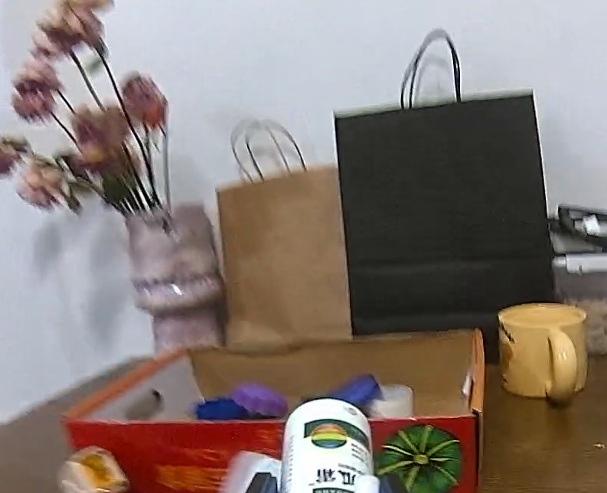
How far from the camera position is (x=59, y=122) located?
0.90 m

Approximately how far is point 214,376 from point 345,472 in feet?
1.73

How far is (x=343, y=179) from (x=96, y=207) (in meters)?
0.50

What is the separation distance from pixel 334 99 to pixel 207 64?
223mm

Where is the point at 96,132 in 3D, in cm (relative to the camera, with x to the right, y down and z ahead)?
(-27.2, -16.0, 71.5)

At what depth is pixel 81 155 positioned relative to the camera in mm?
726

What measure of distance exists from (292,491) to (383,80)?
28.93 inches

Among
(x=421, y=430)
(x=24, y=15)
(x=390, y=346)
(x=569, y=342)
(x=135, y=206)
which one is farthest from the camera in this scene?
(x=24, y=15)

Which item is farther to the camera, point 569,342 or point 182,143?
point 182,143

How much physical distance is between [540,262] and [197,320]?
1.598 feet

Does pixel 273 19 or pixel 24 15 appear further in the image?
pixel 24 15

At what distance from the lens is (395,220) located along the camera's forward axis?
0.69 metres

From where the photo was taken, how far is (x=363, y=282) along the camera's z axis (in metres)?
0.71

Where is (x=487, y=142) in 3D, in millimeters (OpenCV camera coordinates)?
(213, -127, 641)

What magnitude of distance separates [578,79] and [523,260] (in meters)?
0.28

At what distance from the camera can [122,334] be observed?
3.270ft

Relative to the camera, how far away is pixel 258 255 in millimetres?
815

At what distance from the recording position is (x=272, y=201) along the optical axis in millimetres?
807

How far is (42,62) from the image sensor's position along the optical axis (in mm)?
696

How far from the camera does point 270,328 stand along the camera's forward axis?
80.3 cm

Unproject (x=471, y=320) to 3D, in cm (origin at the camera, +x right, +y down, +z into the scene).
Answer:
(20.2, 8.5, 66.2)

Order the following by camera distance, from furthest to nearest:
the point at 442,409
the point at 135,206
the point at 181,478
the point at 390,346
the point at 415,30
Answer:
the point at 135,206
the point at 415,30
the point at 390,346
the point at 442,409
the point at 181,478

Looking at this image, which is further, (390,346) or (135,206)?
(135,206)
